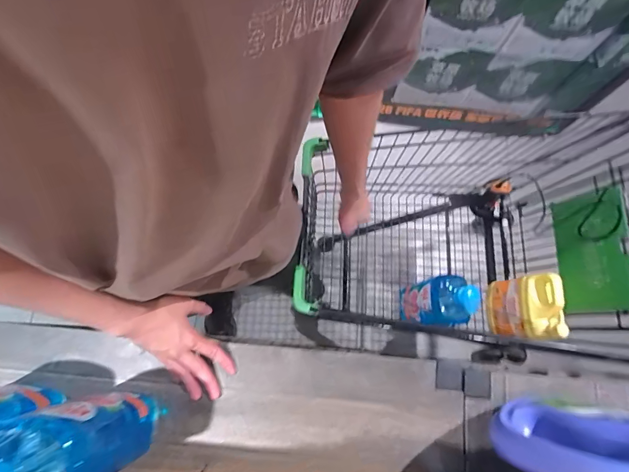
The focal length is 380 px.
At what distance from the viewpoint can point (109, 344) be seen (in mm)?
552

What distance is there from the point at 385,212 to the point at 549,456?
2.283ft

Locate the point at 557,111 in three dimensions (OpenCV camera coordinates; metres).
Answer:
(0.832, -0.427, 1.292)

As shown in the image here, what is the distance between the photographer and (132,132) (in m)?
0.241

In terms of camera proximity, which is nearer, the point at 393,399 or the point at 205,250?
the point at 205,250

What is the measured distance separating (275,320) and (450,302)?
0.733m

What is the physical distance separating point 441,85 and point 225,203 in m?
1.195

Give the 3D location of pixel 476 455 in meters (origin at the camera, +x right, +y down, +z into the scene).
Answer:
(0.227, 0.307, 0.526)

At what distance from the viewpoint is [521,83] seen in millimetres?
1262

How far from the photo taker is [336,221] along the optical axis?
98.8 centimetres

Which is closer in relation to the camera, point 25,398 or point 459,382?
point 25,398

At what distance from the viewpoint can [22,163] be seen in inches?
8.46

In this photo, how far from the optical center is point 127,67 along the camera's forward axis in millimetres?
207

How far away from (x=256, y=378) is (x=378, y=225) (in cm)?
58.6

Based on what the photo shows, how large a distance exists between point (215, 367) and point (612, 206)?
0.830 m

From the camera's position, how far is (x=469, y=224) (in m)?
1.063

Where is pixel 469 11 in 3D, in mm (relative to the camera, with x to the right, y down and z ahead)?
(421, -608, 1019)

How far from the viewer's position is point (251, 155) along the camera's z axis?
0.328 m

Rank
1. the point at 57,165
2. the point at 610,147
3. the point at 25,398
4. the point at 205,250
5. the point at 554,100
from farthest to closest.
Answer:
1. the point at 554,100
2. the point at 610,147
3. the point at 25,398
4. the point at 205,250
5. the point at 57,165

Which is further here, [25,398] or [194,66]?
[25,398]

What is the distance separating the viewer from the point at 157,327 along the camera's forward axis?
0.469 metres

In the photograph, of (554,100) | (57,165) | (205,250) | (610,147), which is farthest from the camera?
(554,100)

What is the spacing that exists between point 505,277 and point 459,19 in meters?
0.727
